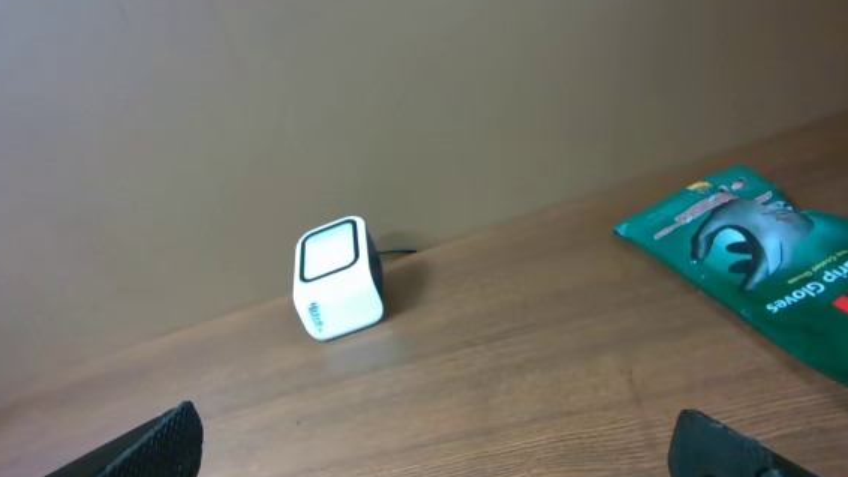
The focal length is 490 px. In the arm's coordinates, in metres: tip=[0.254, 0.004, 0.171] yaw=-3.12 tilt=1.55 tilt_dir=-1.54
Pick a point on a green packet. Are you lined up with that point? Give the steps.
Green packet: pixel (811, 272)
Where the gripper would land if lowered straight down: below the image
Error right in the image ≈ 0.211 m
Error up in the image ≈ 0.223 m
Image right, in the arm's axes = (cos(yaw), sin(yaw)) = (cos(-3.12), sin(-3.12)) = (-1.000, -0.022)
Image up, in the arm's axes = (-sin(yaw), cos(yaw)) = (0.022, -1.000)
Move = error right * image right + error up * image up = 0.211 * (-1.000, -0.022) + 0.223 * (0.022, -1.000) = (-0.206, -0.228) m
Goal = tip + move = (0.254, 0.004) + (-0.206, -0.228) = (0.048, -0.224) m
Distance to move = sqrt((-0.206)^2 + (-0.228)^2) = 0.307 m
Lined up (within 0.02 m)? 0.307 >= 0.02, so no
